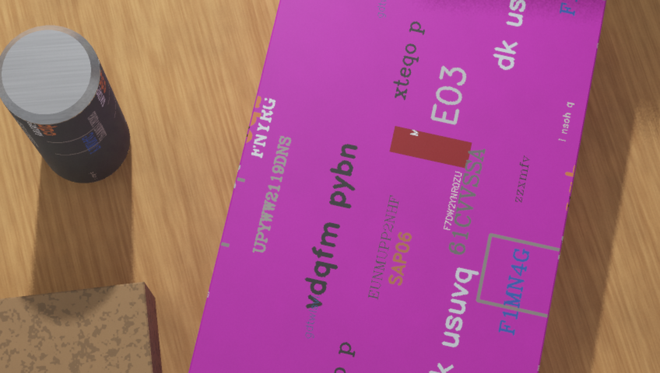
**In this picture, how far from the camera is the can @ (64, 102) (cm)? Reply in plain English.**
The can @ (64, 102) appears at a camera distance of 67.2 cm.

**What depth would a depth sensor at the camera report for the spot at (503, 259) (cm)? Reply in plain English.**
The camera sees the spot at (503, 259) at a depth of 73.8 cm.

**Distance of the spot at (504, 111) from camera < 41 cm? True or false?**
False.

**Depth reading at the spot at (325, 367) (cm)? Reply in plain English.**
The distance from the camera to the spot at (325, 367) is 72.2 cm.

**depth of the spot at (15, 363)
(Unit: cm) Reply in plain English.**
The spot at (15, 363) appears at a camera distance of 71.6 cm.

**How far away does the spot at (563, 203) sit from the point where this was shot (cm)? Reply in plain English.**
In this image, the depth of the spot at (563, 203) is roughly 74.6 cm.

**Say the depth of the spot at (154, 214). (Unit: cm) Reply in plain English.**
The picture puts the spot at (154, 214) at a depth of 79.7 cm.

